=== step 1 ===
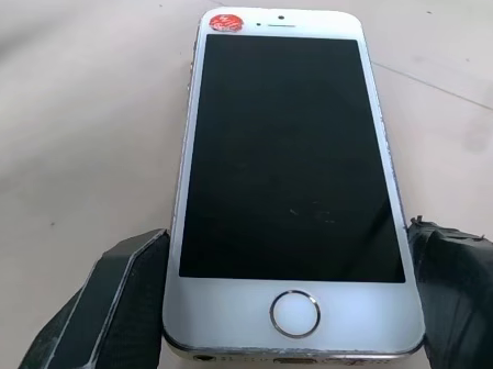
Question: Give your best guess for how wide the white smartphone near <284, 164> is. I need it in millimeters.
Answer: 56 millimeters

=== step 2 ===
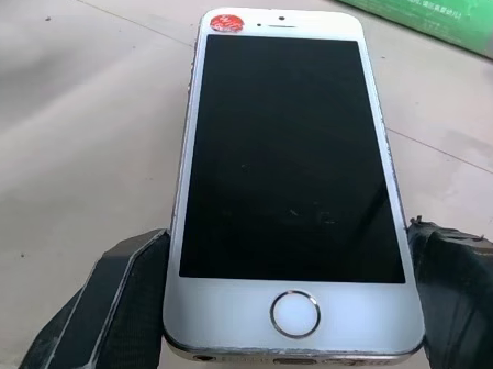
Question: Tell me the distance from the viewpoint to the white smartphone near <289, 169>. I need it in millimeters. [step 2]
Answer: 112 millimeters

